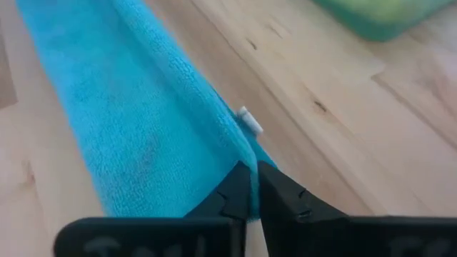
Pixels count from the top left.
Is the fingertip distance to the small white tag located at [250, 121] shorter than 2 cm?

No

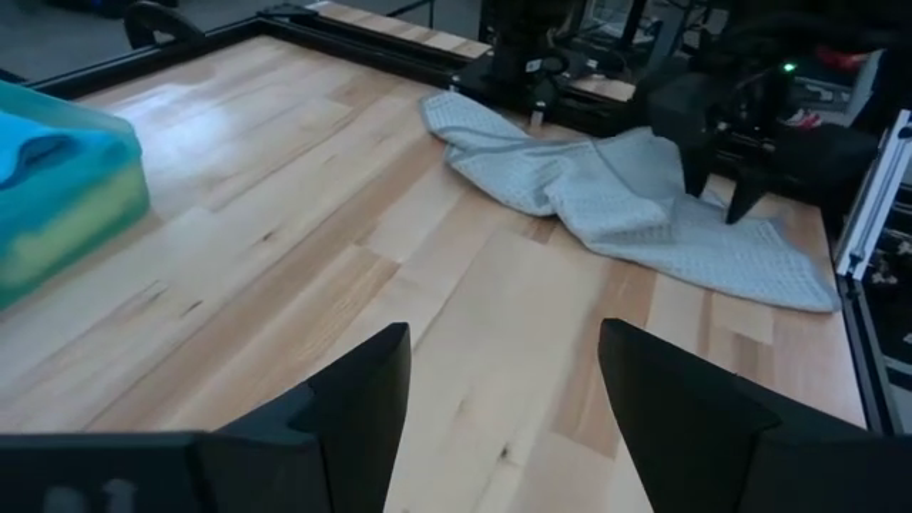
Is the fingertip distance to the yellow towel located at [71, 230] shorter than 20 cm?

No

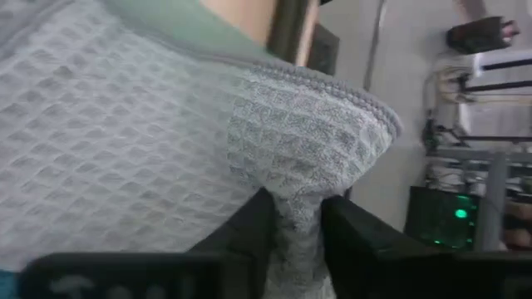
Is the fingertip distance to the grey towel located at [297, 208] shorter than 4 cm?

Yes

